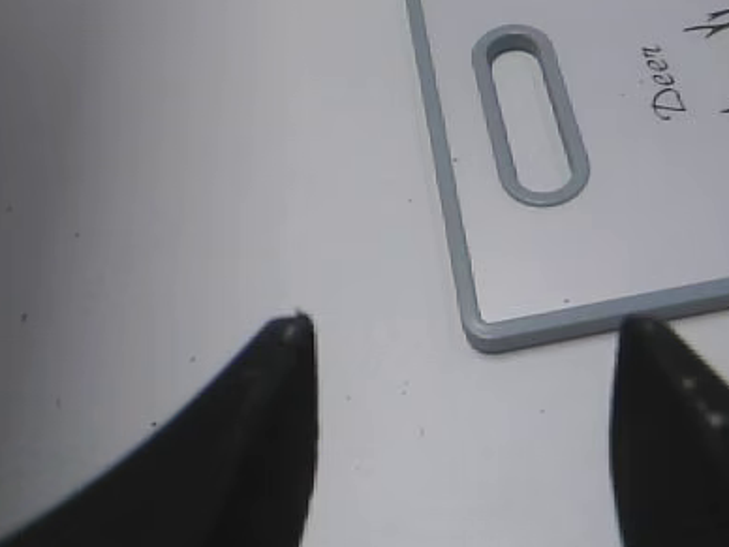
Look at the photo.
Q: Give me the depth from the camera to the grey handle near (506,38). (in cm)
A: 44.9
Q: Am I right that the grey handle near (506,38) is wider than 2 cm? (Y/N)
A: Y
